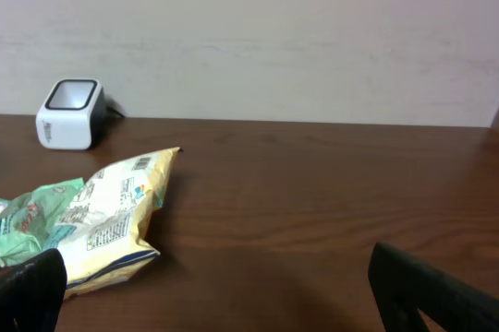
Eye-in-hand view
Question: Given the gripper's current pointing direction, how far ahead of the fingertips is the green pouch at (13,241)? (in cm) Just the number.
Answer: 14.7

Question: Should the hand be moved left or right to match up with the green pouch at (13,241)?
Answer: left

